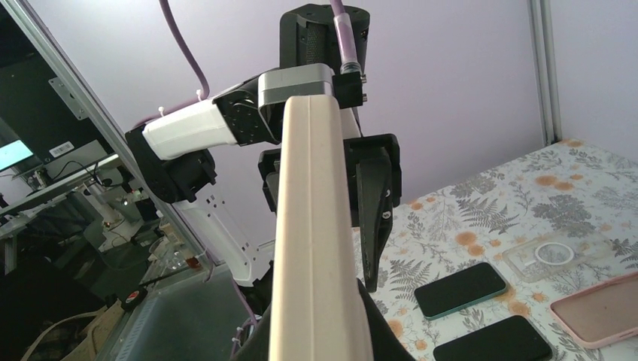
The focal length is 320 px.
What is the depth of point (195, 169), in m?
0.504
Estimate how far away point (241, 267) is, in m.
0.565
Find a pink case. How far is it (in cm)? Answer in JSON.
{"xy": [594, 313], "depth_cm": 44.9}
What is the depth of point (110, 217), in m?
1.368
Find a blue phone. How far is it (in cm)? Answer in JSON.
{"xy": [477, 283], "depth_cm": 55.9}
